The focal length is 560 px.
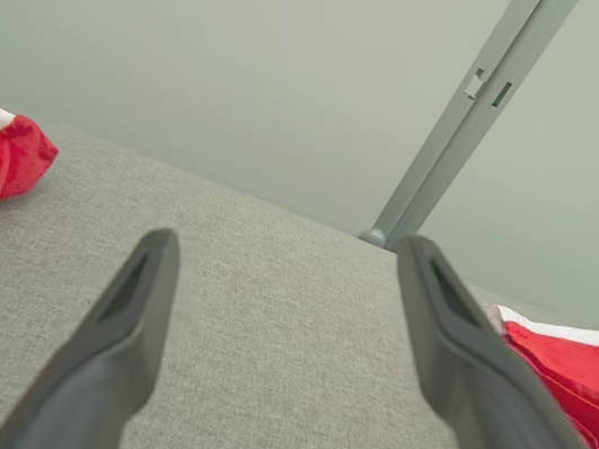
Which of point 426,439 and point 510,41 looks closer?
point 426,439

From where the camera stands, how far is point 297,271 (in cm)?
36.7

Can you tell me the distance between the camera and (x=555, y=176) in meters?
0.749

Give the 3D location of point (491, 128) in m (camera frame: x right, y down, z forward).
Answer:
(0.241, -0.122, 0.707)

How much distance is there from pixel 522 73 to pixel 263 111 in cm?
31.0

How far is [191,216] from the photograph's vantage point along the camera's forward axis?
361 millimetres

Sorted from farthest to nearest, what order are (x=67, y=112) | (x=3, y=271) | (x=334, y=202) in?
(x=334, y=202) → (x=67, y=112) → (x=3, y=271)

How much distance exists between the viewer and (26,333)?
23.1cm

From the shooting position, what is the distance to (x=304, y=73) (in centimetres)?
61.4

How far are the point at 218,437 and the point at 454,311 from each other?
0.560ft

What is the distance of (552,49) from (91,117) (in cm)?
53.8

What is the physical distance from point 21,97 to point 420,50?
1.440 feet

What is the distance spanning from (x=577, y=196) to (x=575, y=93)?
150 millimetres

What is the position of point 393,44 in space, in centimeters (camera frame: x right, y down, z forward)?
(10.3, -19.9, 61.3)

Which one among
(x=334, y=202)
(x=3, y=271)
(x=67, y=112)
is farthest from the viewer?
(x=334, y=202)

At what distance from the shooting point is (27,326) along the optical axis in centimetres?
23.3

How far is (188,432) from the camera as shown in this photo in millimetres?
229

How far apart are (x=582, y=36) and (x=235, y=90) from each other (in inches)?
16.19

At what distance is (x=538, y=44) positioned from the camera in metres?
0.646

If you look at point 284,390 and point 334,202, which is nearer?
point 284,390

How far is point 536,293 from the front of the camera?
2.770 feet

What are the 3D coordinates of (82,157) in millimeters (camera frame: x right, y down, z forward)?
(-147, -46, 366)

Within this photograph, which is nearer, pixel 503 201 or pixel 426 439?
pixel 426 439
